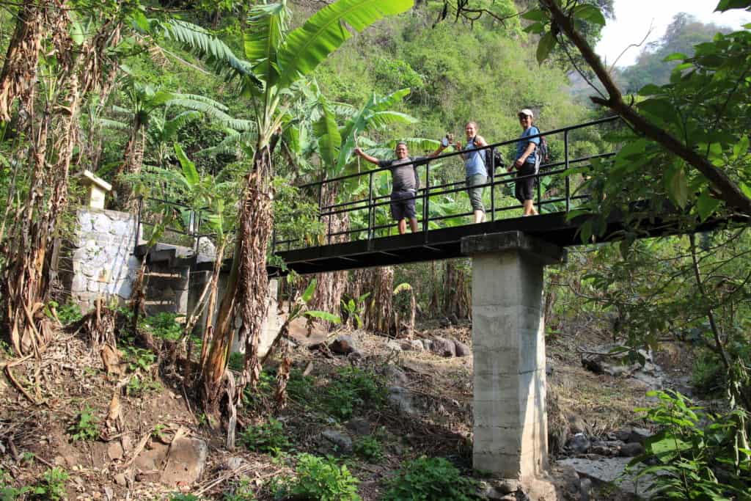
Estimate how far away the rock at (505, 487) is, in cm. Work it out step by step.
Edges: (494, 486), (520, 486)
Physical size ≈ 31.1 cm
Apparent size = 520 - 494 = 26 px
Focal length ≈ 650 px
Distance from the camera = focal length × physical size / apparent size = 650 × 31.1 / 26 = 777.5 cm
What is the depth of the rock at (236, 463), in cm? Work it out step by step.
Edges: (224, 464), (245, 462)
Physical size ≈ 24.6 cm
Apparent size = √((245 - 224)² + (464 - 462)²) = 21 px
Distance from the camera = focal length × physical size / apparent size = 650 × 24.6 / 21 = 761.4 cm
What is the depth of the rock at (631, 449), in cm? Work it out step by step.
Edges: (620, 449), (643, 449)
Physical size ≈ 33.3 cm
Apparent size = 643 - 620 = 23 px
Distance from the camera = focal length × physical size / apparent size = 650 × 33.3 / 23 = 941.1 cm
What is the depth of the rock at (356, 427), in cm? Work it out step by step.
Edges: (345, 426), (370, 426)
Physical size ≈ 37.5 cm
Apparent size = 370 - 345 = 25 px
Distance from the camera = focal length × physical size / apparent size = 650 × 37.5 / 25 = 975.0 cm
